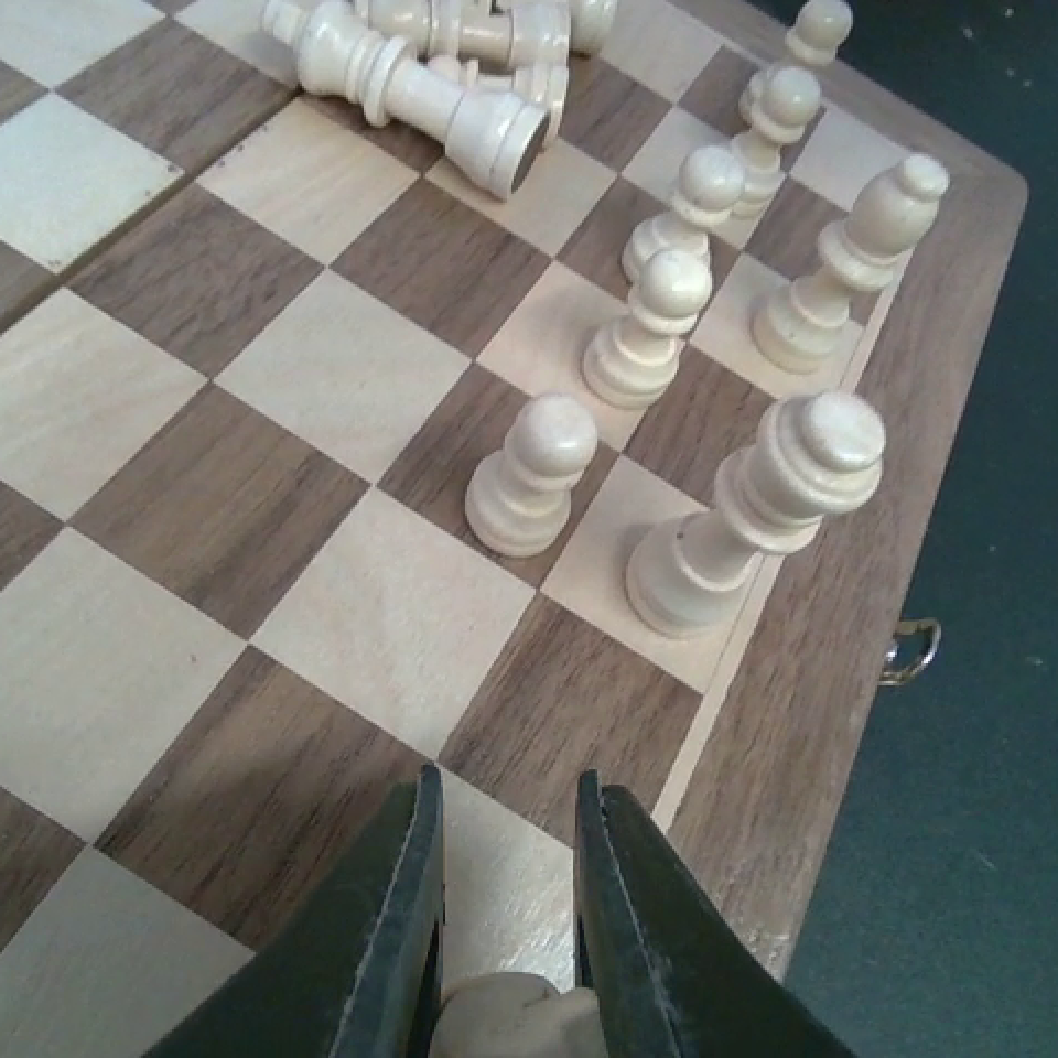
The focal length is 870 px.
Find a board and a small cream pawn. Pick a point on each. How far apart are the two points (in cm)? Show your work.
Board: pixel (175, 342), depth: about 13.3 cm
Small cream pawn: pixel (633, 351), depth: about 14.3 cm
Gap across the image: about 7.2 cm
Depth gap = 14.3 - 13.3 = 1.0 cm
Straight-line distance = sqrt(gap across the image^2 + depth gap^2) = sqrt(7.2^2 + 1.0^2) = 7.3 cm
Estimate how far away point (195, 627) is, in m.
0.116
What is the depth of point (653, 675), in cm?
13.0
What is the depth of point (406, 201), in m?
0.159
